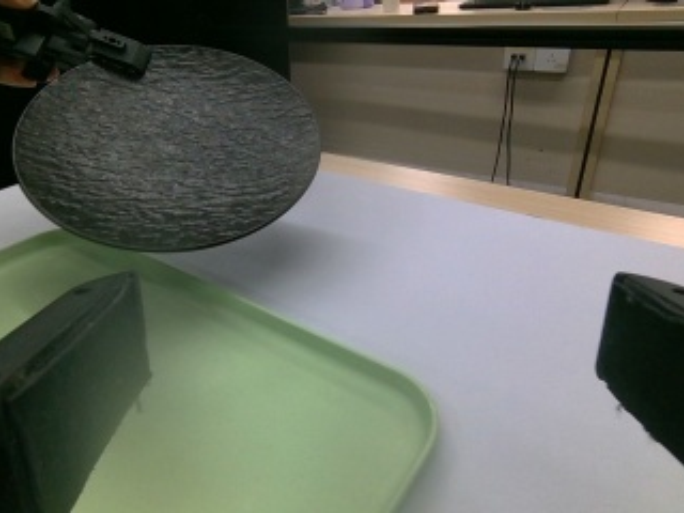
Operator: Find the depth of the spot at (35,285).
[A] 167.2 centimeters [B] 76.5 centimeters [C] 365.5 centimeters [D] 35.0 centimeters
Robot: [D]
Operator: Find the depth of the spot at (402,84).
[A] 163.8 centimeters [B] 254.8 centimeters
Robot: [A]
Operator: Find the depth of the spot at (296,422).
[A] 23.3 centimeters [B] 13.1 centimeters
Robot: [A]
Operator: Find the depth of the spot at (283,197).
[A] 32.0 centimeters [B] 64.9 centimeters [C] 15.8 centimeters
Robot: [A]
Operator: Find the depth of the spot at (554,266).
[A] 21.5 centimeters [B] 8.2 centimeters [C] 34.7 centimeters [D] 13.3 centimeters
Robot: [C]
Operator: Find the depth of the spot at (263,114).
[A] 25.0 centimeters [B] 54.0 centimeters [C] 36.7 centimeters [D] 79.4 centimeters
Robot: [C]
